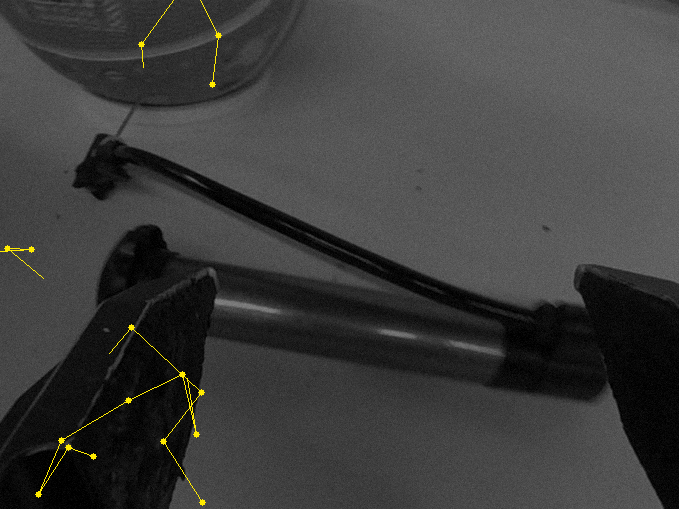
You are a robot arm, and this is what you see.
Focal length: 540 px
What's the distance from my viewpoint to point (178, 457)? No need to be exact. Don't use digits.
Eight centimetres
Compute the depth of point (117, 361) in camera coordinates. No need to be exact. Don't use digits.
Six centimetres
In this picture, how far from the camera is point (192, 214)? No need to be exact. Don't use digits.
Twenty-six centimetres
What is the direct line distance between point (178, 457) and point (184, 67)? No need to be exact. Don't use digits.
Twenty-two centimetres
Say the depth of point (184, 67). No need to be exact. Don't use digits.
Twenty-six centimetres
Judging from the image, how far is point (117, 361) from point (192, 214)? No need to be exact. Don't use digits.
Twenty centimetres
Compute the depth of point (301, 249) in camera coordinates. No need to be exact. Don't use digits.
Twenty-four centimetres
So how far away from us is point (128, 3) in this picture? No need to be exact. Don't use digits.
Twenty-two centimetres
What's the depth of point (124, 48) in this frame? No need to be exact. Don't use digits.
Twenty-four centimetres
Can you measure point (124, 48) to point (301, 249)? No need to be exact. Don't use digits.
Twelve centimetres
